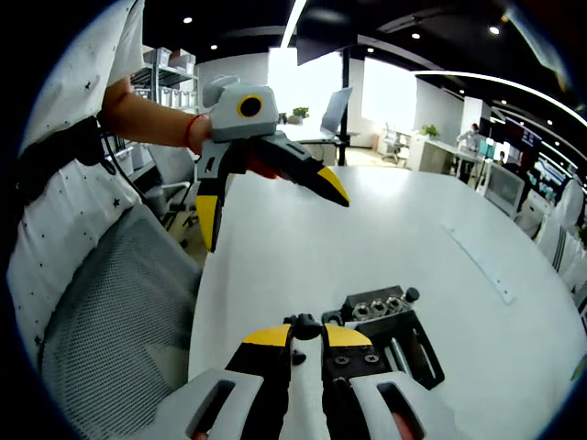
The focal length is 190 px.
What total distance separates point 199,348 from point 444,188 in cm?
97.3

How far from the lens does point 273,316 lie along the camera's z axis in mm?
246

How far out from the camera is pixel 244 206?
0.483 metres

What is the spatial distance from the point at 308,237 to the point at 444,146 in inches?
155.98

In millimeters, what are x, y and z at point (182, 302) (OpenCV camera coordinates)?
(-190, 107, 251)

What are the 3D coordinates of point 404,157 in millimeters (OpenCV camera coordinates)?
(2269, -1727, 3700)

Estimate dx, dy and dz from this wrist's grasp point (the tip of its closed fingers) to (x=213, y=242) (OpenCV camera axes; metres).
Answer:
(-0.076, -0.055, 0.020)

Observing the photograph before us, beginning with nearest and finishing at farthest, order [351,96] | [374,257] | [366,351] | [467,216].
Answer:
[366,351]
[374,257]
[467,216]
[351,96]

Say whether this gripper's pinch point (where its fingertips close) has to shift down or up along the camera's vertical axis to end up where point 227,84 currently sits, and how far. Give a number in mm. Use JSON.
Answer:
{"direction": "up", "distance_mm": 226}

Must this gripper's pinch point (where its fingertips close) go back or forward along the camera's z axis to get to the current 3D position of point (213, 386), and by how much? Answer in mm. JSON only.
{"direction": "back", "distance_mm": 80}

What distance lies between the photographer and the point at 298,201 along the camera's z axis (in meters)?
0.508

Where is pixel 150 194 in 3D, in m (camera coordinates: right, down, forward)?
(-1.457, -0.379, 1.424)

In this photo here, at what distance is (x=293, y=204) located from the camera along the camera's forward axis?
0.490 metres

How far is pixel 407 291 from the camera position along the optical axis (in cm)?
20.2

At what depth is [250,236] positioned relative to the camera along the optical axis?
0.386 m

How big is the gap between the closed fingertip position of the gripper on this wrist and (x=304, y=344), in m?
0.117

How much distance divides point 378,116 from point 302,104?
1.932 metres

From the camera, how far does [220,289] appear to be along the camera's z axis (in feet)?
0.913

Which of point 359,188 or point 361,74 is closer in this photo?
point 359,188

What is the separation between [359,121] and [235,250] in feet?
15.745

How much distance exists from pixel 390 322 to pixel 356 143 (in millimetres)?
4939

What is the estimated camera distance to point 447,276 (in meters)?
0.297

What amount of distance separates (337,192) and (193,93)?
311.8 cm

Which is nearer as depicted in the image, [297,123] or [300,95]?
[297,123]

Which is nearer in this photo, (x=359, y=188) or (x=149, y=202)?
(x=359, y=188)

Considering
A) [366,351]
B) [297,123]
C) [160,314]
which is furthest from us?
[297,123]

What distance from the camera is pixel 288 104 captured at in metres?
3.439
